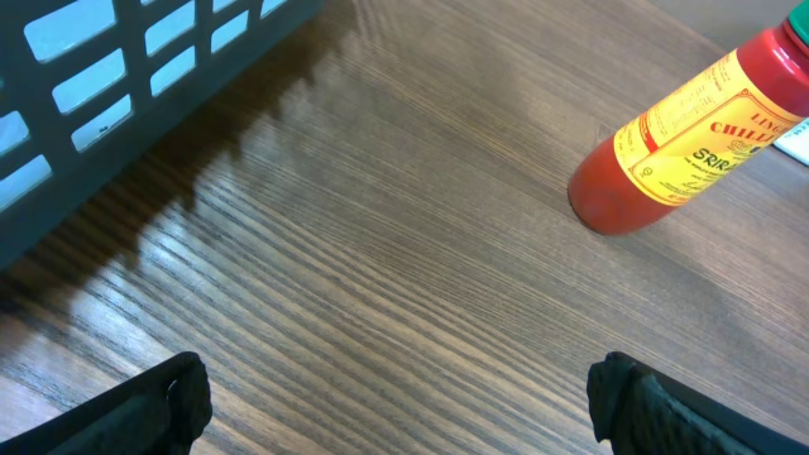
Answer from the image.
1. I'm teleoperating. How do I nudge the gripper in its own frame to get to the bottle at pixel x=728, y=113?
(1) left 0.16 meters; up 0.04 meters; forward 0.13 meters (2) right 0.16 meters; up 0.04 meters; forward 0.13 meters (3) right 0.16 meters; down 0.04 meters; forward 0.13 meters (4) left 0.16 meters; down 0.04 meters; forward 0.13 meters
2
